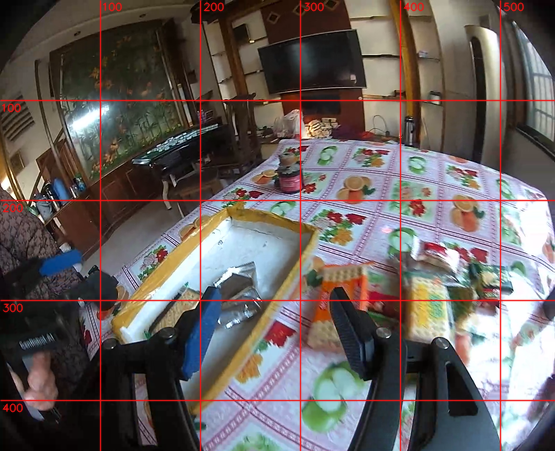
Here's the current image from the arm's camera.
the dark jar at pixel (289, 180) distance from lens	0.46 meters
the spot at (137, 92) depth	2.02 meters
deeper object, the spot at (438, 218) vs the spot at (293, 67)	The spot at (293, 67)
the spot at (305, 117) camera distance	2.35 meters
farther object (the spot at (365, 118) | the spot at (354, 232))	The spot at (365, 118)
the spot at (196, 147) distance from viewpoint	1.63 meters
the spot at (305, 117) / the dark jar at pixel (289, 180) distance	2.34 meters
